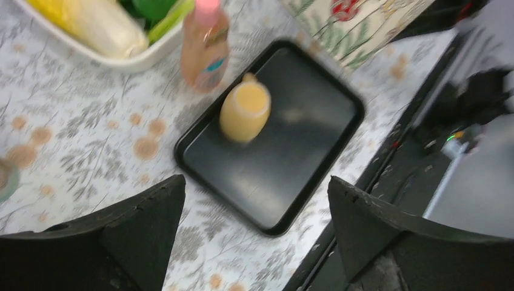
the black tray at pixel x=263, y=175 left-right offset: right: 0.4 in
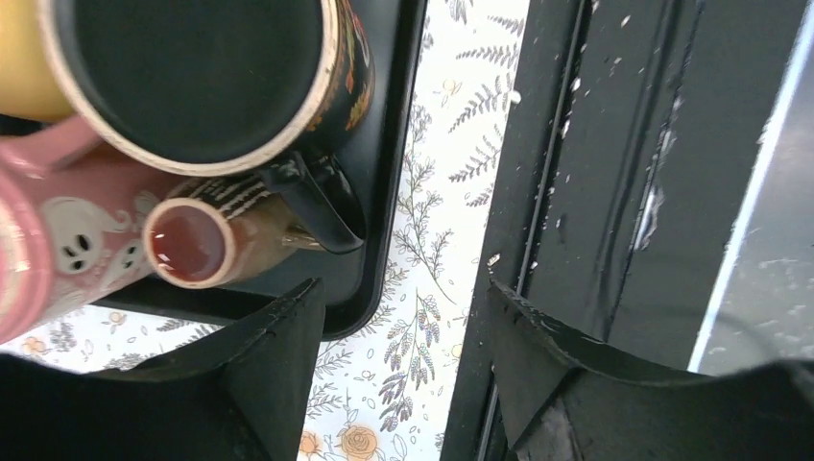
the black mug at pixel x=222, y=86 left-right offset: left: 2.5 in
